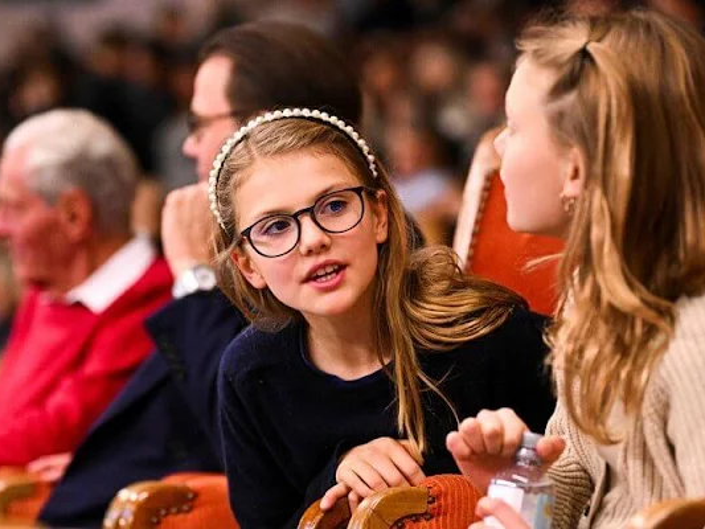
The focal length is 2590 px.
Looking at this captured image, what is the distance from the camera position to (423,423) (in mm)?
3359

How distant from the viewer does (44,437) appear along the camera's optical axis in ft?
17.0

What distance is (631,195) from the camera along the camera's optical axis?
2.69 metres

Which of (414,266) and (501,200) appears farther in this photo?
(501,200)

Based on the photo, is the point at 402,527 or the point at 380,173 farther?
the point at 380,173

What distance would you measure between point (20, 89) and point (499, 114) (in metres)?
5.24

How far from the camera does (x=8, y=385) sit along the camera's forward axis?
559cm

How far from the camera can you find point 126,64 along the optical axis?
46.9 feet

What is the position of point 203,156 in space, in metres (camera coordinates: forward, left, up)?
(4.62, 0.27, 0.19)

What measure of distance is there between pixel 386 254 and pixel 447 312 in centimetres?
12

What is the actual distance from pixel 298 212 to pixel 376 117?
756cm

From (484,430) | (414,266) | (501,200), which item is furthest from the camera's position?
(501,200)

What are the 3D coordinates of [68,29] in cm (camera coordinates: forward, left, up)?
(1719, 189, 156)

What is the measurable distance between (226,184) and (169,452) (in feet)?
4.34

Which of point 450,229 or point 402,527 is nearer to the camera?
point 402,527

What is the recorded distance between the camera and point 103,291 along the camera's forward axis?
5.38 meters

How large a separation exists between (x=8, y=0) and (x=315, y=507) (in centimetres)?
1495

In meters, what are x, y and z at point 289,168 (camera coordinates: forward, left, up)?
(3.32, 0.08, 0.12)

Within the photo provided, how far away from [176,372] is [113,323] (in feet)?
2.75

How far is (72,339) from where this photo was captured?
536 centimetres

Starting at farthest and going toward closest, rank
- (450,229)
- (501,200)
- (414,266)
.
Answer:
(450,229) > (501,200) > (414,266)

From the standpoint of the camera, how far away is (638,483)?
2.80 metres

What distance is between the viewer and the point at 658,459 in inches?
108
